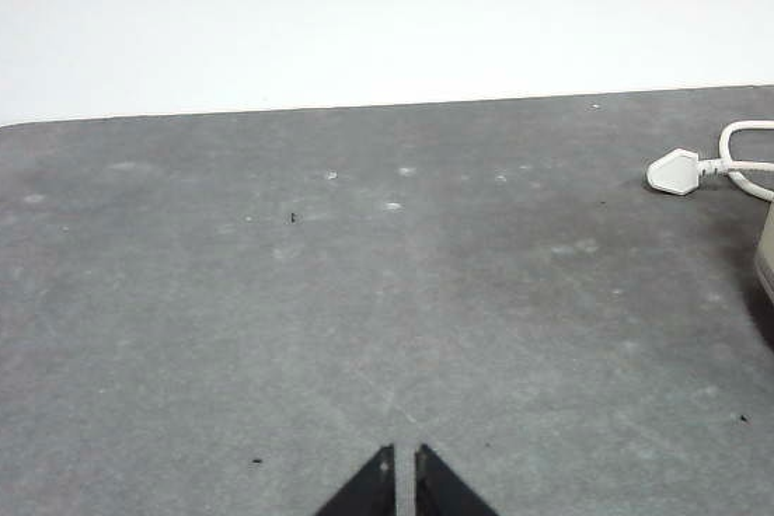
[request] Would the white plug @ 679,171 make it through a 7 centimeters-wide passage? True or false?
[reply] true
